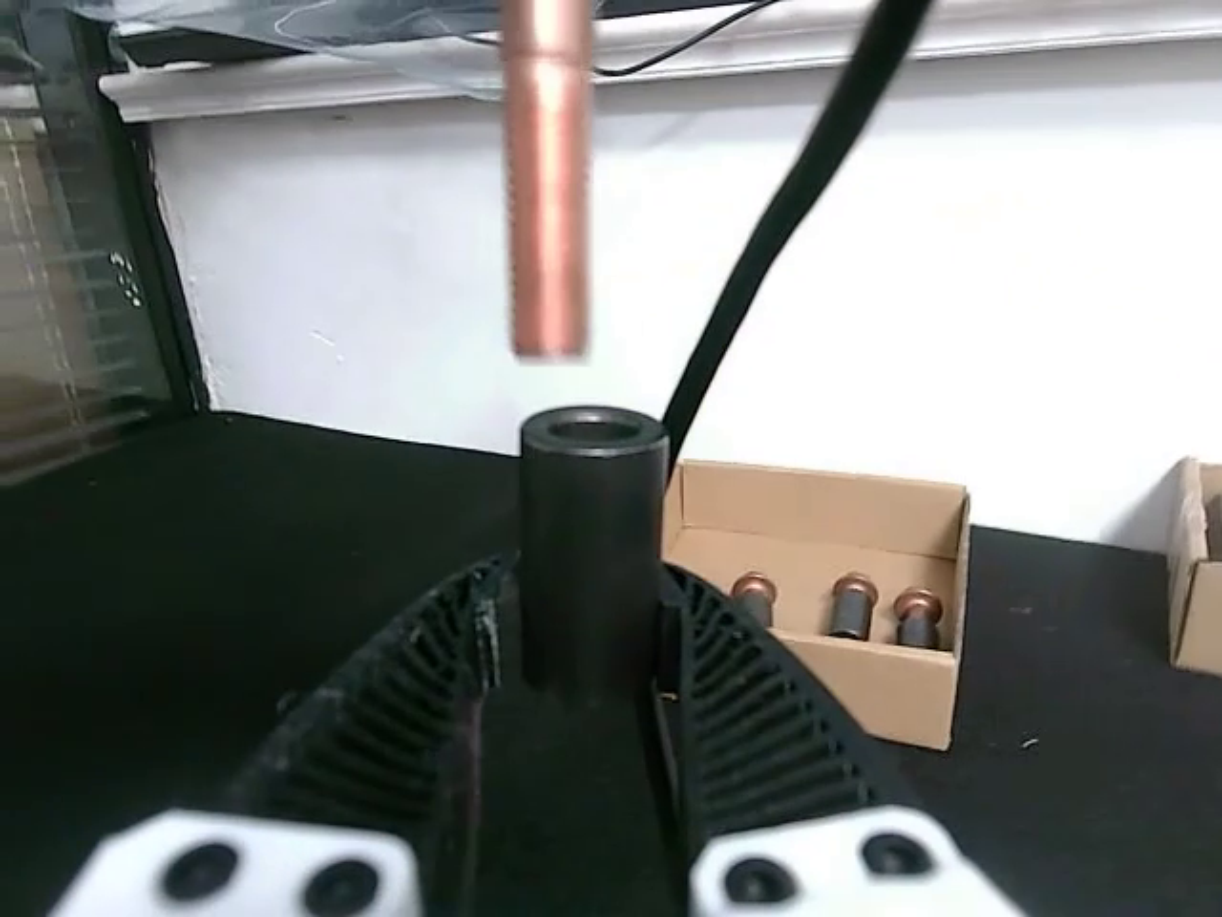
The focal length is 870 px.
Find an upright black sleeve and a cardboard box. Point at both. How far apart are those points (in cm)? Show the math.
Upright black sleeve: pixel (594, 488), depth ≈ 11.8 cm
Cardboard box: pixel (898, 694), depth ≈ 33.3 cm
Difference in the image plane ≈ 14.5 cm
Depth difference = 33.3 - 11.8 = 21.5 cm
Total distance = √(difference in the image plane² + depth difference²) = √(14.5² + 21.5²) = 25.9 cm
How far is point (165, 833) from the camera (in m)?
0.075
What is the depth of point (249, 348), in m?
0.770
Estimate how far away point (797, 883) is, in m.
0.074
